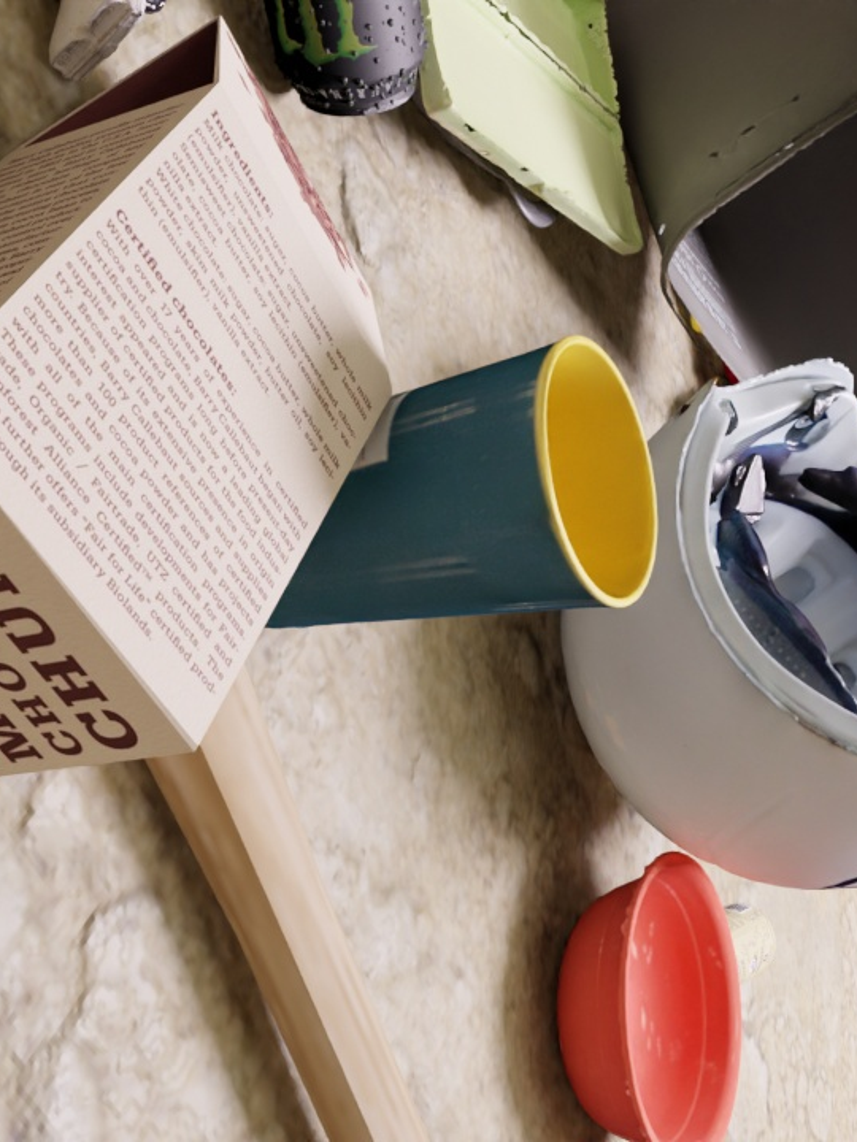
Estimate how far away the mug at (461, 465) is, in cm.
43.4
